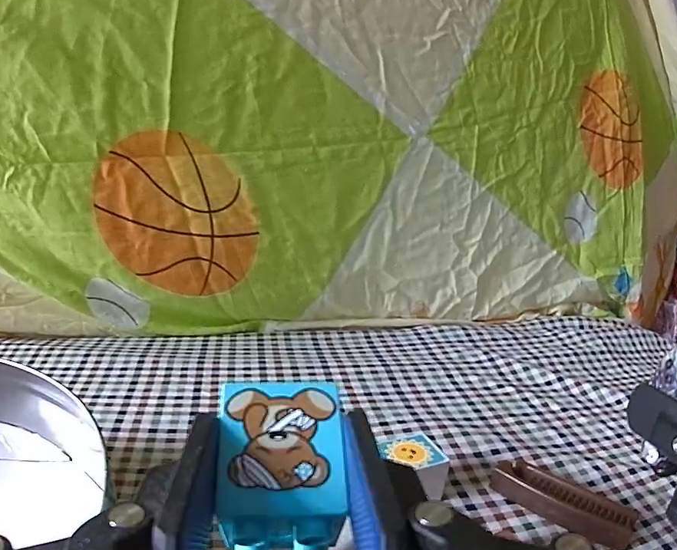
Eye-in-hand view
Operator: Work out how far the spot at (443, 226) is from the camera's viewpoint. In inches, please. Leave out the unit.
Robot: 19.7
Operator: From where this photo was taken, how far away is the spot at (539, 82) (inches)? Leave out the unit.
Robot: 19.5
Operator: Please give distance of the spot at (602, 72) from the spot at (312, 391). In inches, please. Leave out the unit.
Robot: 24.6
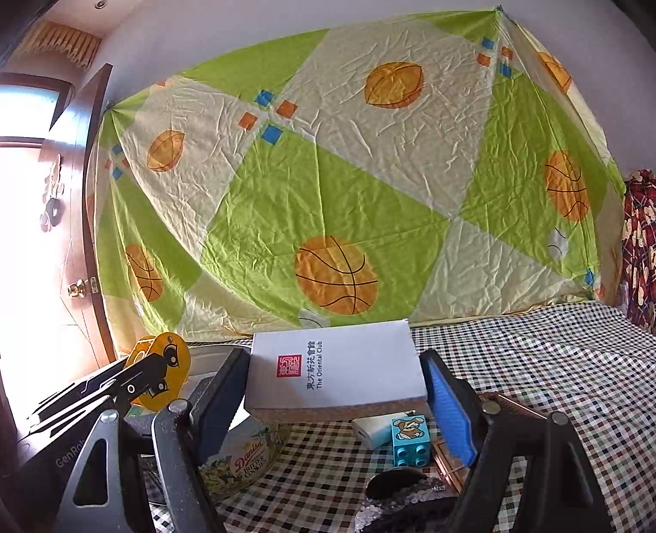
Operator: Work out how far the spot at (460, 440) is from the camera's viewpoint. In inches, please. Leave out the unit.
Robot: 2.4
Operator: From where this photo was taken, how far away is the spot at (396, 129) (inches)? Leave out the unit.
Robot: 17.7
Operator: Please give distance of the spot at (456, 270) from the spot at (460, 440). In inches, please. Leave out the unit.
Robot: 17.7
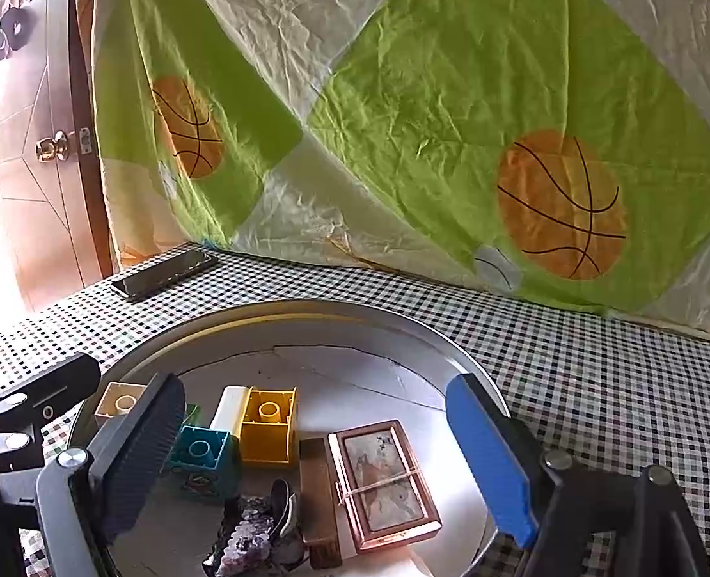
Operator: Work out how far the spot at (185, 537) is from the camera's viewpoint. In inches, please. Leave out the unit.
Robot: 7.3
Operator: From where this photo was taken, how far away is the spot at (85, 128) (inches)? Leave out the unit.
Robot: 23.1
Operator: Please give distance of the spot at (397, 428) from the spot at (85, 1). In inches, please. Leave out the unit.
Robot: 32.8
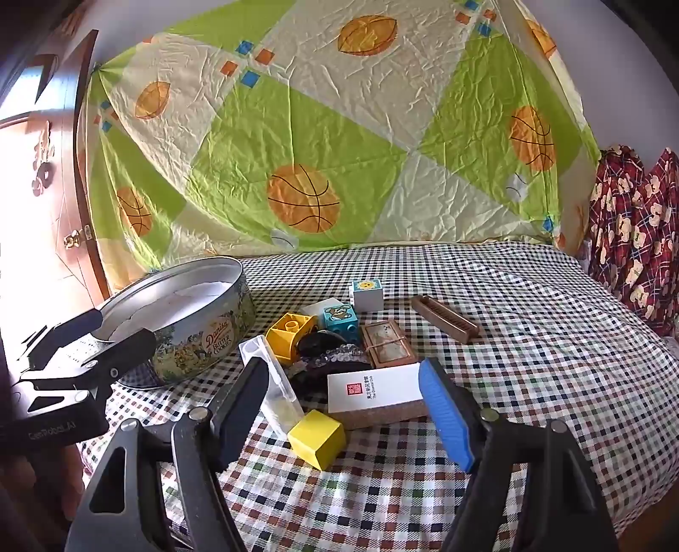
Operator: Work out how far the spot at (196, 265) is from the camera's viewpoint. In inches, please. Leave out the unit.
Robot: 16.9
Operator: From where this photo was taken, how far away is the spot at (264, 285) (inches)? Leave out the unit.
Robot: 18.1
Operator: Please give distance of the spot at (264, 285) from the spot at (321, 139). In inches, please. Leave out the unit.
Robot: 12.5
